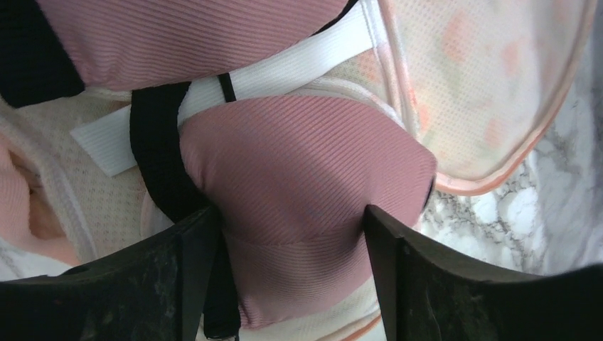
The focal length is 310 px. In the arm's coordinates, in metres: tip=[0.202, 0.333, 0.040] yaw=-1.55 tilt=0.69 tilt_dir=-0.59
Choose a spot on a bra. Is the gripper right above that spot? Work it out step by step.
Bra: pixel (306, 177)
Where the gripper would land: (289, 210)
Error right in the picture ≈ 0.001 m
Error up in the picture ≈ 0.022 m
Picture right, in the arm's axes = (cos(yaw), sin(yaw)) = (cos(-1.55), sin(-1.55)) = (0.021, -1.000)
Picture up, in the arm's axes = (-sin(yaw), cos(yaw)) = (1.000, 0.021)
Move = error right · picture right + error up · picture up = 0.001 · (0.021, -1.000) + 0.022 · (1.000, 0.021) = (0.022, -0.001) m
Goal = tip + move = (0.202, 0.333) + (0.022, -0.001) = (0.224, 0.332) m
Length of the move = √(0.022² + (-0.001)²) = 0.022 m
Lined up (within 0.02 m)? 0.022 ≥ 0.02, so no
